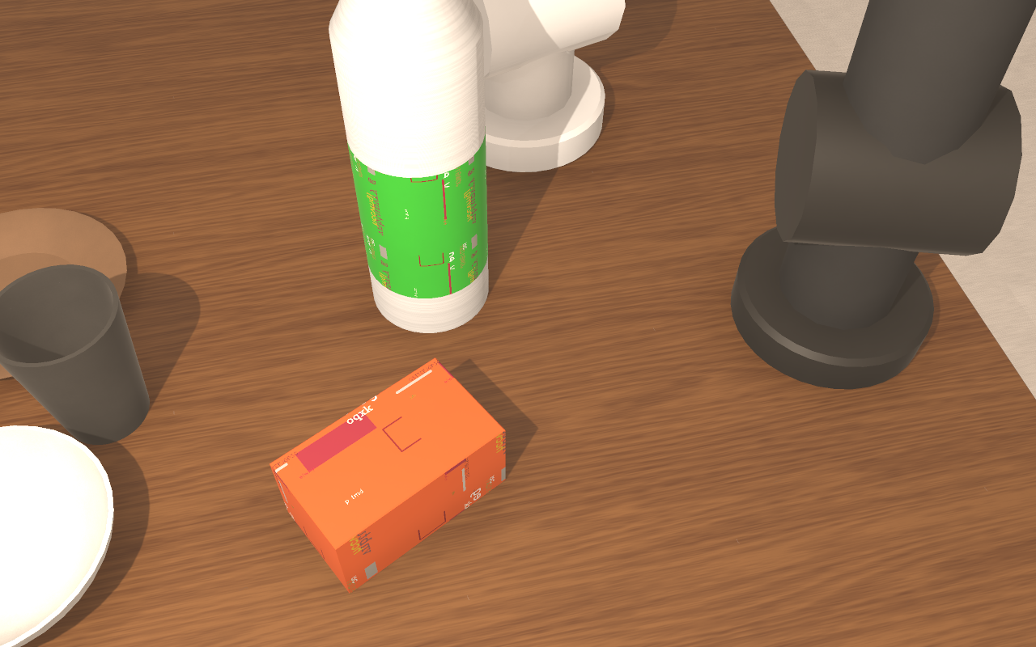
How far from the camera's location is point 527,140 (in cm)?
78.0

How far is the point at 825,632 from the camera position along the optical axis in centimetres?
56.5

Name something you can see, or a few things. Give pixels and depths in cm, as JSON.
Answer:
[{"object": "box", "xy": [392, 472], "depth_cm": 55.6}]

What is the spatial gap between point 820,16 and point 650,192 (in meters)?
1.846

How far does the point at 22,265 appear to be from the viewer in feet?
2.398

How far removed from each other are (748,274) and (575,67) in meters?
0.268

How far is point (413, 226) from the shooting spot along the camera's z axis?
2.004 ft

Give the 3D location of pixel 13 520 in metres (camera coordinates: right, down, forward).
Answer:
(-0.318, 0.124, 0.599)

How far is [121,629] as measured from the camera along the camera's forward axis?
22.10 inches

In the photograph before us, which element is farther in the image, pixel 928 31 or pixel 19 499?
pixel 19 499

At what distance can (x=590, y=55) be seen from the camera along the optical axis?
908 mm

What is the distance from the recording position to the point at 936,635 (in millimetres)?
565

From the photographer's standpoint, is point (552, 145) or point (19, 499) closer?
point (19, 499)

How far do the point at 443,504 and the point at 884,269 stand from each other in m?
0.319

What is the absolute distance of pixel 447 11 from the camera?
0.515m

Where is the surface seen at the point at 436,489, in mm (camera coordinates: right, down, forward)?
(-48, 99, 564)

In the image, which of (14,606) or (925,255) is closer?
(14,606)

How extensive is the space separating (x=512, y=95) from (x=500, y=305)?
0.183 metres
